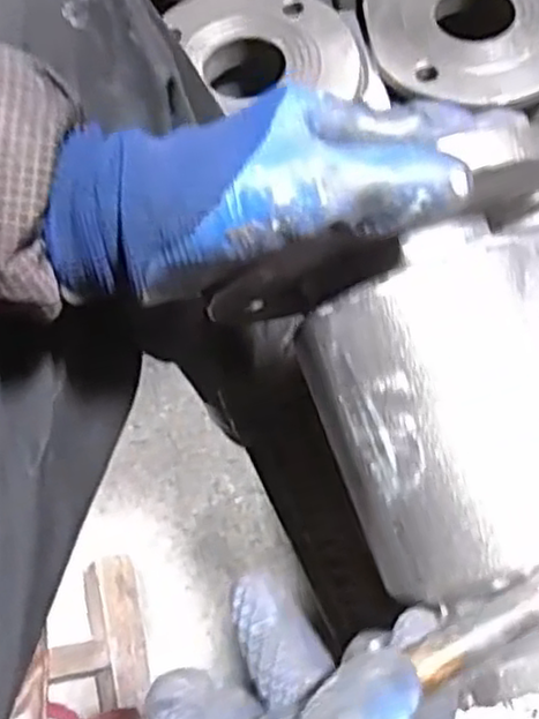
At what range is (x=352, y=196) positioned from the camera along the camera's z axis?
259mm

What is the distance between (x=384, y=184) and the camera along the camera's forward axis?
0.26 m

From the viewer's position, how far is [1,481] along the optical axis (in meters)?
0.36

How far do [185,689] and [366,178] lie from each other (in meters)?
0.17

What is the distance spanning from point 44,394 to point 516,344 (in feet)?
0.68

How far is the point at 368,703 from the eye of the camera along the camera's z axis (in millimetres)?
218

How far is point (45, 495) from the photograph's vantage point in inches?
14.86

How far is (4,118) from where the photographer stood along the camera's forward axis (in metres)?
0.25

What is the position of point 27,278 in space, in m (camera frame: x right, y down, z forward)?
(-0.077, -0.026, 0.265)

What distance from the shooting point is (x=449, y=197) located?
0.870 feet

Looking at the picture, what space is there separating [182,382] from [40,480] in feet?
1.23

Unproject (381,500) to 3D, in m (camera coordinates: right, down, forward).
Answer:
(0.048, 0.059, 0.322)

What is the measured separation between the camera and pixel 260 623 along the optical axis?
25.2cm

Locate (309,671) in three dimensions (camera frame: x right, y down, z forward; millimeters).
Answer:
(14, 100, 250)

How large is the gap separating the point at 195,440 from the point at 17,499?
1.176 feet

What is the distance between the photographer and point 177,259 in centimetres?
27.6

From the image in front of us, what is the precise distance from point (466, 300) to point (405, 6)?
43.5 centimetres

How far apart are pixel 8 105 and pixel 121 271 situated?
64 millimetres
